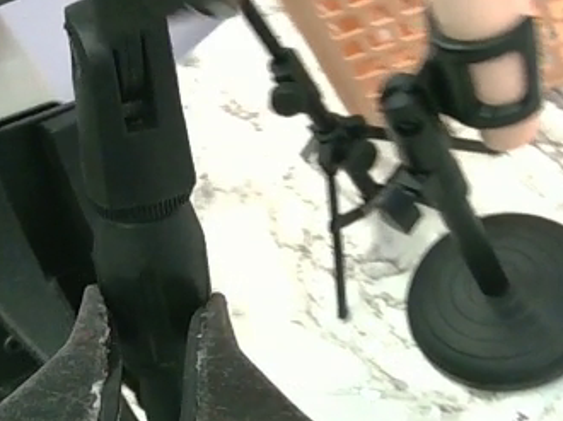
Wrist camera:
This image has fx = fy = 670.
What is the current distance between the fingertips and the black round-based stand at <519, 340>, in centimetres? Just the number. Answer: 28.8
